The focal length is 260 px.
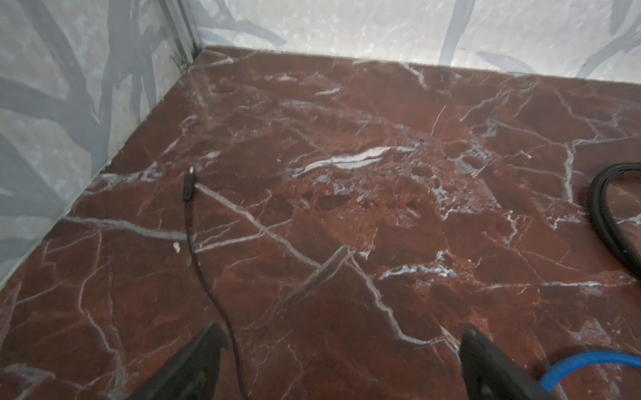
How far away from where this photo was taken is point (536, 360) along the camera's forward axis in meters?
0.151

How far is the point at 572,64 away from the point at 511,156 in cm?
25.3

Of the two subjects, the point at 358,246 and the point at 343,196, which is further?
the point at 343,196

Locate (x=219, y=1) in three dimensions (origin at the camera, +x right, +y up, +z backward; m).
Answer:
(-0.140, 0.261, -0.374)

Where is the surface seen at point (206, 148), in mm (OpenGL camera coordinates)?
(-109, 47, -262)

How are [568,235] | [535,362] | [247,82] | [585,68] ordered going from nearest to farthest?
[535,362] → [568,235] → [247,82] → [585,68]

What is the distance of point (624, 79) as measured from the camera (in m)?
0.355

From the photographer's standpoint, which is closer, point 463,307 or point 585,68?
point 463,307

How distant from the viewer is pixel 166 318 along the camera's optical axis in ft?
0.569

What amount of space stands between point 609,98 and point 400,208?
336mm

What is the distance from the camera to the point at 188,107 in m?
0.301

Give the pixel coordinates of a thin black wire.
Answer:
(191, 246)

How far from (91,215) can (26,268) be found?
46 mm

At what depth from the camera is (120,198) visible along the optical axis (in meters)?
0.229

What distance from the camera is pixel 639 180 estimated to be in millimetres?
228

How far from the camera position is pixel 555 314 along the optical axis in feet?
0.542

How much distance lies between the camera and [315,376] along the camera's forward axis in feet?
0.500

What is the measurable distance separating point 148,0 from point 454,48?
42.1 cm
